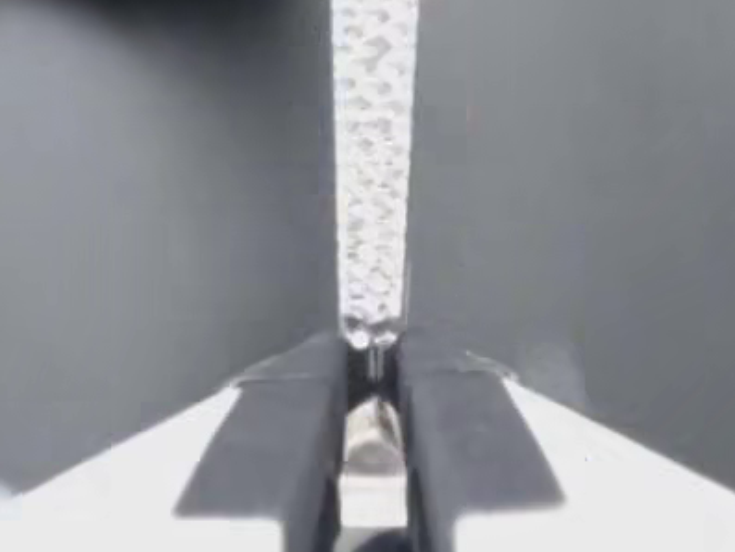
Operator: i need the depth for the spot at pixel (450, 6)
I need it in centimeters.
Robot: About 51.7 centimetres
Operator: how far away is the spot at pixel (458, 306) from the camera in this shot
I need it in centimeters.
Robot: About 43.1 centimetres
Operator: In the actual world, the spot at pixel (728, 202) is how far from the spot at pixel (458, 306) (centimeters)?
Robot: About 10.6 centimetres
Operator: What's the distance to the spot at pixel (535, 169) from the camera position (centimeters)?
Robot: About 45.9 centimetres
